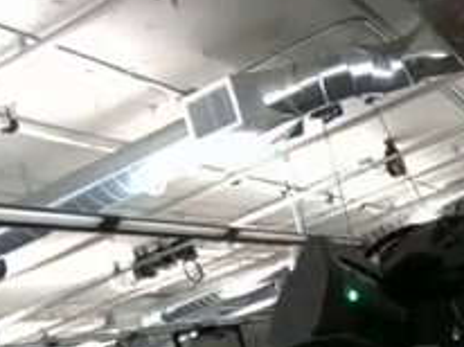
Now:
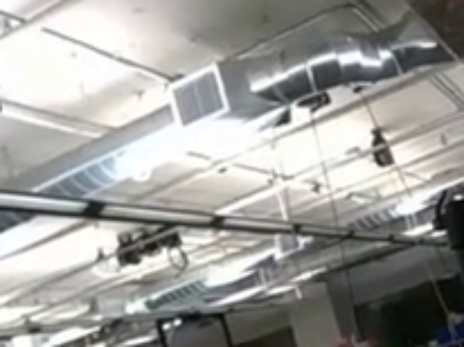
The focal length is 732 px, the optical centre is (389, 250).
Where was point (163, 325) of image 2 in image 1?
[179, 338]
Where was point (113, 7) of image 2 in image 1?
[127, 24]
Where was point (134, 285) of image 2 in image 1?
[150, 298]
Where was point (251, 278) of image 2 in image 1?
[266, 289]
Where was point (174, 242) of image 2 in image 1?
[189, 254]
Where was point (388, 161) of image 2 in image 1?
[401, 171]
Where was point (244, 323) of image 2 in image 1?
[259, 335]
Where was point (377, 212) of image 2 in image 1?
[391, 222]
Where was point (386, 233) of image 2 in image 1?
[400, 242]
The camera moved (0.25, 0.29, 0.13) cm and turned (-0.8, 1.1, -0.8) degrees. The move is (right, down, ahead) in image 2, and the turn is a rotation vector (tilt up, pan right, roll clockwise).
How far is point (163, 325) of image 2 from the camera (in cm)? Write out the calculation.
Same point in image 1: (179, 338)
Lens distortion: small
Without the rotation = (179, 338) rotated by (0.8, -1.1, 0.8) degrees = (163, 325)
Shift in x = 163 - 163 = 0 px, too small to triangulate
Depth ≈ 490.2 cm
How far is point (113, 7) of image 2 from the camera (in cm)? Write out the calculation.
Same point in image 1: (127, 24)
Lens distortion: small
Without the rotation = (127, 24) rotated by (0.8, -1.1, 0.8) degrees = (113, 7)
Shift in x = 113 - 113 = 0 px, too small to triangulate
Depth ≈ 298.5 cm
